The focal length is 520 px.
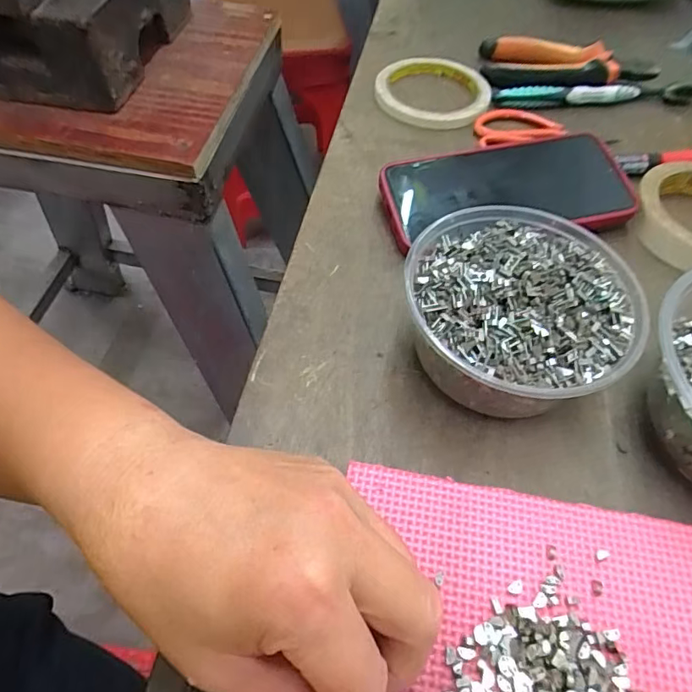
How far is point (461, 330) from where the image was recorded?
0.238m

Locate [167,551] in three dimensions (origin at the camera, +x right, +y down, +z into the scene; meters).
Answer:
(-0.052, 0.061, 0.152)

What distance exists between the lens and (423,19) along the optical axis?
0.517 metres

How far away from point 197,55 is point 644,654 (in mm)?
615

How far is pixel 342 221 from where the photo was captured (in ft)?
1.177

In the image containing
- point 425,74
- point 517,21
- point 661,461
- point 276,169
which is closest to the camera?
point 661,461

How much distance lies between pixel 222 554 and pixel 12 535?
0.956 m

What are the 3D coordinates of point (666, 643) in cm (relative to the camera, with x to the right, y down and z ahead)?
(12.8, 11.9, 20.6)

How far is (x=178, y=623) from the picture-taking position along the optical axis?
5.90 inches

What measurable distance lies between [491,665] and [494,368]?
4.55 inches

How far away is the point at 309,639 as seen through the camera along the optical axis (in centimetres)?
14.1

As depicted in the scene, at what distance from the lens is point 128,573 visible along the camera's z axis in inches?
6.05

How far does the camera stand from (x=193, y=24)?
0.570m

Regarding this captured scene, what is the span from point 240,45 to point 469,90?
265mm

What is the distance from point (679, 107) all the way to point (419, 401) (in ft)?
1.267

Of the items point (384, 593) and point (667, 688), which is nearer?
point (384, 593)

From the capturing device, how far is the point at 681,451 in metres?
0.244

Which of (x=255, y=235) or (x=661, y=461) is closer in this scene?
(x=661, y=461)

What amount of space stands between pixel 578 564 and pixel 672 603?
0.039m

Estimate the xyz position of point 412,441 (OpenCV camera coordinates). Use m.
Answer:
(0.035, 0.050, 0.270)

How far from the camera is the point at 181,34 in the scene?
556 millimetres

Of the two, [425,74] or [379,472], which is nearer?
[379,472]

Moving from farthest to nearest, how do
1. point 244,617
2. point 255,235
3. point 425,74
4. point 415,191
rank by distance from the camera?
1. point 255,235
2. point 425,74
3. point 415,191
4. point 244,617
